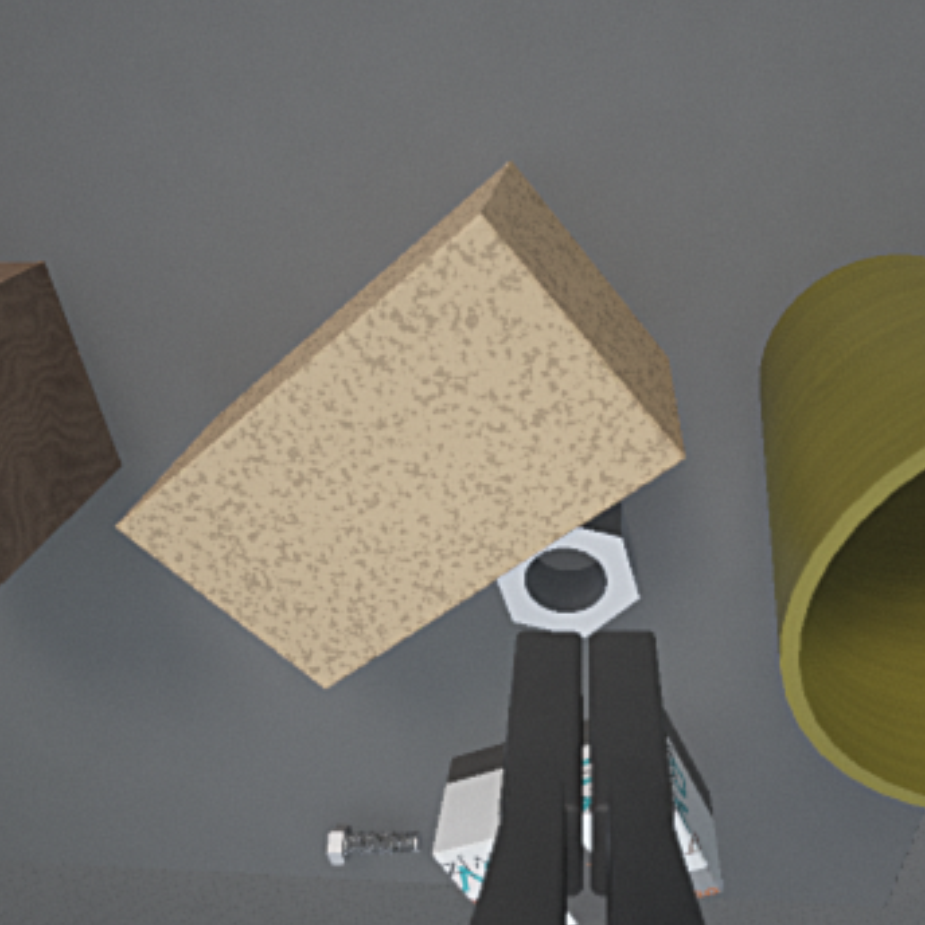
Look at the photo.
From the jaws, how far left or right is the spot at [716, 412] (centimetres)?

right 3.7 cm

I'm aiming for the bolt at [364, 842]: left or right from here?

left

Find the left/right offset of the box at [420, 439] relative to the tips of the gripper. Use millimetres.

left 35 mm

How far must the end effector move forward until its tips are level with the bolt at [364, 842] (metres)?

approximately 0.094 m

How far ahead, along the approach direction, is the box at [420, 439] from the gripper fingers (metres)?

approximately 0.047 m

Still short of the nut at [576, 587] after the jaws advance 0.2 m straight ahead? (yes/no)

no

